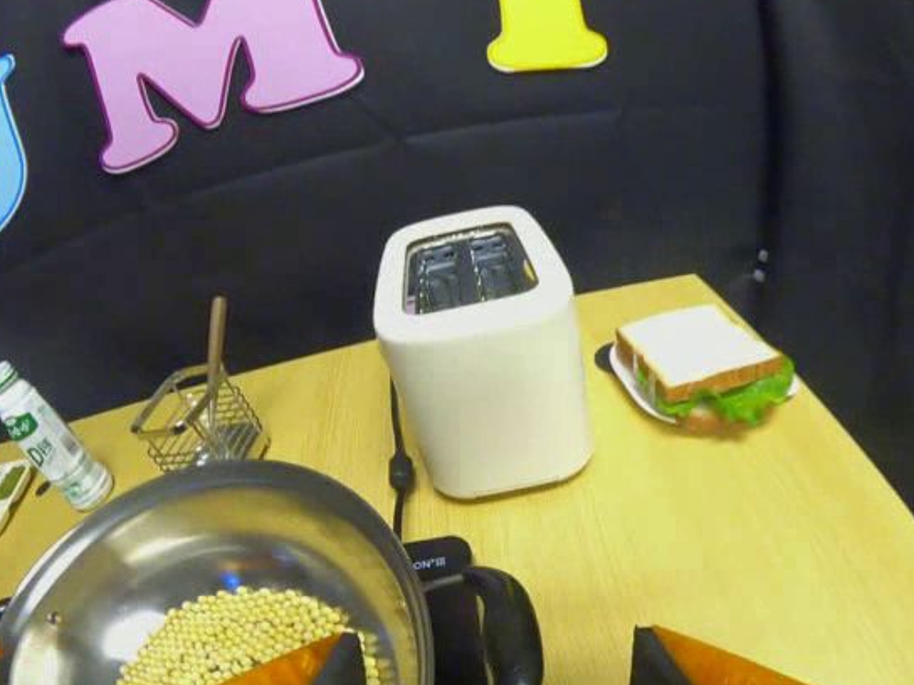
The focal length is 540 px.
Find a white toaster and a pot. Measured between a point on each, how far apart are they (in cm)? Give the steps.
White toaster: pixel (479, 355), depth ~ 29.8 cm
Pot: pixel (204, 556), depth ~ 26.6 cm
Gap in the image plane ~ 20.4 cm
Depth gap = 29.8 - 26.6 = 3.2 cm
Straight-line distance = sqrt(gap in the image plane**2 + depth gap**2) = sqrt(20.4**2 + 3.2**2) = 20.6 cm
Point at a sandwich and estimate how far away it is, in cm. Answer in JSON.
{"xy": [703, 361], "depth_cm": 37.4}
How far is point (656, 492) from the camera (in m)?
0.353
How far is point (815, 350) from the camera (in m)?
0.770
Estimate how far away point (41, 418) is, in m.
0.411
